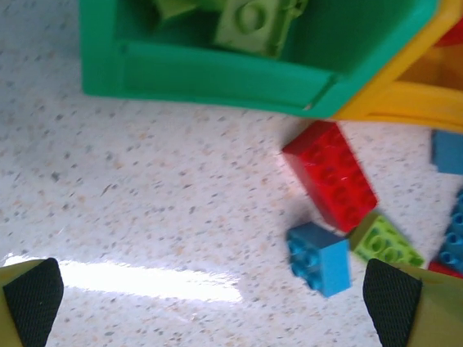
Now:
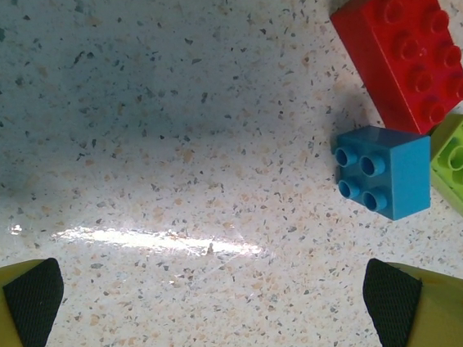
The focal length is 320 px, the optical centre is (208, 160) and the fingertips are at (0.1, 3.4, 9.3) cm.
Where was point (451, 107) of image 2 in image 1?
[364, 213]
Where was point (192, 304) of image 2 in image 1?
out of view
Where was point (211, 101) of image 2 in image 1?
[197, 212]
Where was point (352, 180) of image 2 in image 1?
[299, 264]
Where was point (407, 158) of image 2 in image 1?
[332, 255]
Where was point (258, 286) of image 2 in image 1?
[230, 344]
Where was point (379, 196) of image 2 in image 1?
[316, 279]
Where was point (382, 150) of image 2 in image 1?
[315, 249]
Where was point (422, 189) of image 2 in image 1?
[344, 276]
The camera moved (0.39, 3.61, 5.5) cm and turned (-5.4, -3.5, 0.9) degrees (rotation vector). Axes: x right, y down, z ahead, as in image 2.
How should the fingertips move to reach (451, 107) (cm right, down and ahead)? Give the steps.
In image 1: (364, 213)
Lens distortion: small
With the camera's turn undone = (364, 213) rotated by (5.4, 3.5, -0.9) degrees = (388, 181)
Parallax in y = 181 - 107 = 74 px
Pixels from centre = 181 - 160 = 21 px
Depth = (focal length * move down - pixels from centre * move ahead) / parallax = (320 * 3.61 - 21 * 5.5) / 74 = (1155.2 - 115.5) / 74 = 1039.7 / 74 = 14.1 cm
Right of the camera ≈ 10.9 cm
Down from the camera ≈ -2.4 cm
Offset = (right, down, depth) - fingertips = (10.9, -2.4, 14.1) - (0.1, 3.4, 9.3) = (10.8, -5.8, 4.8) cm
If I closed now, would that point be between the fingertips? no
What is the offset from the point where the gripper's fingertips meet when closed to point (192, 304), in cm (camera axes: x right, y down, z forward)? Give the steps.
In image 1: out of view, so can't triangulate
Estimated depth ≈ 14.9 cm
Right of the camera = (x - centre x) * depth / focal length = (192 - 208) * 14.9 / 320 = -0.7 cm
Down from the camera = (y - centre y) * depth / focal length = (304 - 160) * 14.9 / 320 = 6.7 cm
Offset = (right, down, depth) - fingertips = (-0.7, 6.7, 14.9) - (0.1, 3.4, 9.3) = (-0.8, 3.3, 5.6) cm
If I closed now, would that point be between the fingertips? no
